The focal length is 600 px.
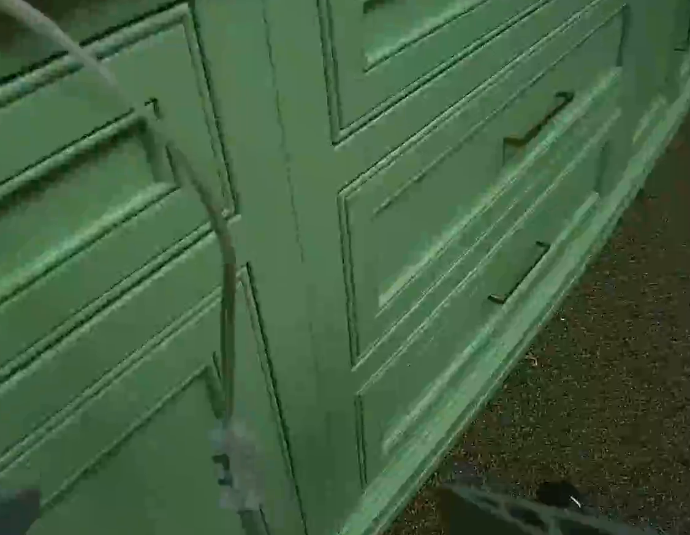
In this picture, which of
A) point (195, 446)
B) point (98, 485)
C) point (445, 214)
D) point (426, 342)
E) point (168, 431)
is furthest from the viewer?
point (426, 342)

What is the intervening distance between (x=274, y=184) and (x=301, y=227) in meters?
0.050

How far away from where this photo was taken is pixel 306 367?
53.3cm

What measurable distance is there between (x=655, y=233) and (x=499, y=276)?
617 mm

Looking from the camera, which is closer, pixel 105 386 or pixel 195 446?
pixel 105 386

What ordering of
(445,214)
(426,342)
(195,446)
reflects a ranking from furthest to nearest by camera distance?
(426,342)
(445,214)
(195,446)

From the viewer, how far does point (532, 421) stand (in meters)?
0.957

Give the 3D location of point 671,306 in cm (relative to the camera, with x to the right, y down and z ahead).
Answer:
(60.6, 6.5, 113.9)

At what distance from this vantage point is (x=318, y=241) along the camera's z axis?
48.3 centimetres

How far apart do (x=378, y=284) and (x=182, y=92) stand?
12.70 inches

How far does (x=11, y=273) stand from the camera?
27.6cm

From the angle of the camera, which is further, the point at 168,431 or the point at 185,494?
the point at 185,494

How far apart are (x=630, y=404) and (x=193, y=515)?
0.766 m

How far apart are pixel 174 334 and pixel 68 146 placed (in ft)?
0.486

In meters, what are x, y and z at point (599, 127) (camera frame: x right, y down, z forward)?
(0.423, -0.233, 1.039)

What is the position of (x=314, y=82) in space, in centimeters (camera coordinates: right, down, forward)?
(-1.8, -12.7, 41.7)

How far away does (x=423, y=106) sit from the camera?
0.546 m

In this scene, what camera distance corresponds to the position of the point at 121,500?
393 millimetres

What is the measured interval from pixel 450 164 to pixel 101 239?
41.5cm

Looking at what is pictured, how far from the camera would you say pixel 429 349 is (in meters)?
0.762

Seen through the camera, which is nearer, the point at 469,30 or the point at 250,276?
the point at 250,276

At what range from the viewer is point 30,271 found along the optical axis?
11.05 inches

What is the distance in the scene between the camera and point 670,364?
40.54 inches
